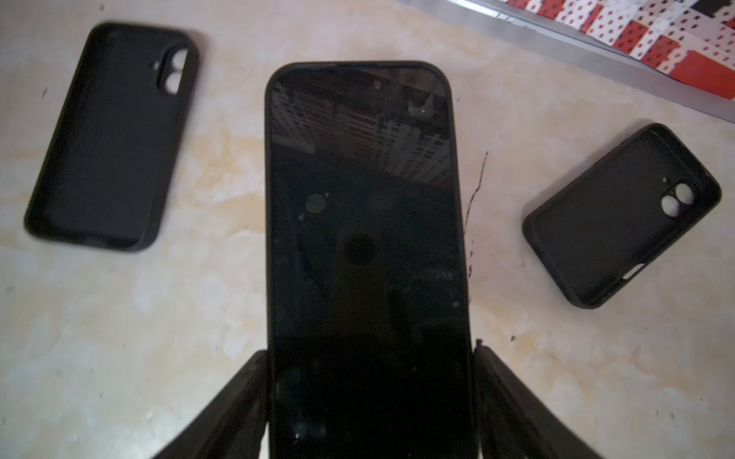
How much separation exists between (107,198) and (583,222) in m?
0.336

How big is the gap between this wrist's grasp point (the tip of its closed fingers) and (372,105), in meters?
0.092

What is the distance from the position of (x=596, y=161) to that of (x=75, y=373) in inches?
15.13

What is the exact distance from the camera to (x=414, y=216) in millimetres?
93

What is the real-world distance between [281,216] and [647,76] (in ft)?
1.138

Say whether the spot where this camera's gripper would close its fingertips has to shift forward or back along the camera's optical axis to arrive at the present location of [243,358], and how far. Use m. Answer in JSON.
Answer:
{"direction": "forward", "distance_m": 0.069}

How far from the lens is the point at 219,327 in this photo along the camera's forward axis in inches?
6.49

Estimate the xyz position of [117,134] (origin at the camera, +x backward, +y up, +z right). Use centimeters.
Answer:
(-17.7, 5.8, -17.6)

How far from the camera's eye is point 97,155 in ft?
0.569

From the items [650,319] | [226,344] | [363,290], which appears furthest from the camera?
[650,319]

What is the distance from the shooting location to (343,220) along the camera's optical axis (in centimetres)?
9.1

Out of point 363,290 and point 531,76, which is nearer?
point 363,290

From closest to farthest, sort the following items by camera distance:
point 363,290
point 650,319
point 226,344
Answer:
point 363,290, point 226,344, point 650,319

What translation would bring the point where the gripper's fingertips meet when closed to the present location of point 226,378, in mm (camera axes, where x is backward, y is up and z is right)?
(-66, -40, -90)

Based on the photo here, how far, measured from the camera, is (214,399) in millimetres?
69

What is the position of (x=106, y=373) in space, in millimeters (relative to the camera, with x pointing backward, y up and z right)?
(-156, -85, -162)

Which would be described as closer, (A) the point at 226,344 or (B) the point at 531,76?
(A) the point at 226,344

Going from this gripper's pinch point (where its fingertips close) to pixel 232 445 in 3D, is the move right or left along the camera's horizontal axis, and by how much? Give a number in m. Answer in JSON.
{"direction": "left", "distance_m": 0.038}

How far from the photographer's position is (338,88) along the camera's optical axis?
0.096 meters

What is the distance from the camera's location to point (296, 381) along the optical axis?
85 millimetres

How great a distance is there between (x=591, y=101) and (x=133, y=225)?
356mm

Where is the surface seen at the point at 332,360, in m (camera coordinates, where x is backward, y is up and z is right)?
(-0.085, -0.042, -0.013)

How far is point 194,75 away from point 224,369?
0.635ft

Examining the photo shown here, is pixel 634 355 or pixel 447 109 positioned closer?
pixel 447 109

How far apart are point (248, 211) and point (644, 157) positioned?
31.0 cm

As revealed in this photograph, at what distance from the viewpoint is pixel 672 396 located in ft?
0.591

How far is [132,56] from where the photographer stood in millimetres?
186
